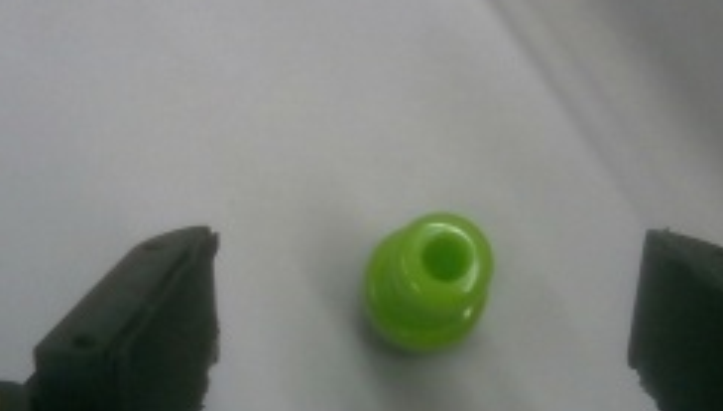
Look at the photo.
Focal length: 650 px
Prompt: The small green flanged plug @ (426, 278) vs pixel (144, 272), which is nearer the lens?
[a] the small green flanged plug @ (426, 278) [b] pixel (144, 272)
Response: b

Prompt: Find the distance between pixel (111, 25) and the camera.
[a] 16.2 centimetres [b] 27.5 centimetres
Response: a

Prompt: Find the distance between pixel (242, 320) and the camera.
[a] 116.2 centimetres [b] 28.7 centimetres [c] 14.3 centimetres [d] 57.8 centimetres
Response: c

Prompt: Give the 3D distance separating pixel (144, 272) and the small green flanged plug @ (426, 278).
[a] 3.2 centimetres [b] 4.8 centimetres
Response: b

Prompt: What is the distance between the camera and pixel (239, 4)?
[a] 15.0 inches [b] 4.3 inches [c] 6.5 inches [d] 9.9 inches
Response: c

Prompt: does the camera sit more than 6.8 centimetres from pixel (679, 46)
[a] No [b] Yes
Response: b

